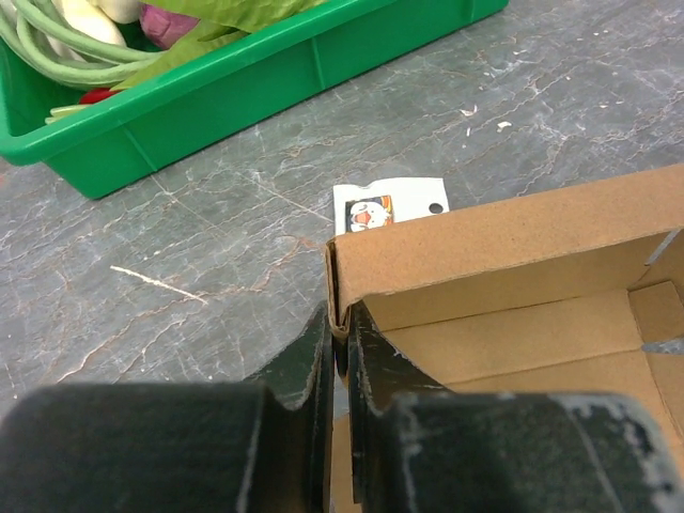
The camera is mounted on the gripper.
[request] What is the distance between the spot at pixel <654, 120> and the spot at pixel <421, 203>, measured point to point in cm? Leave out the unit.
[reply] 15.8
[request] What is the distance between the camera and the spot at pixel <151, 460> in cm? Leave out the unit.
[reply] 3.0
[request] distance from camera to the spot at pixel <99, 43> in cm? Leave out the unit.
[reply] 26.1
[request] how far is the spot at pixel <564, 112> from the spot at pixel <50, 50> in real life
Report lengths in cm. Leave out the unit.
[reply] 33.4
